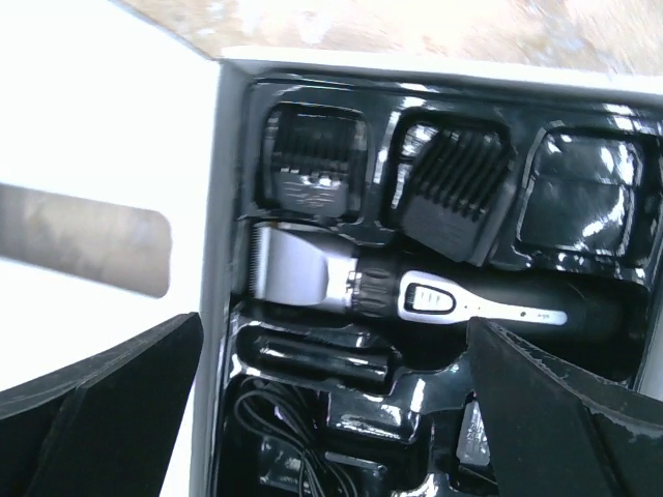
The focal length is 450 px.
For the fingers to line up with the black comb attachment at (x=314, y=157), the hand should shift 1.1 cm to the left.
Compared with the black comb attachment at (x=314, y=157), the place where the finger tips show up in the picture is lower.
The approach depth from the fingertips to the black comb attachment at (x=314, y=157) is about 8.7 cm.
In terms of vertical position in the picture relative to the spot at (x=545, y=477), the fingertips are further up.
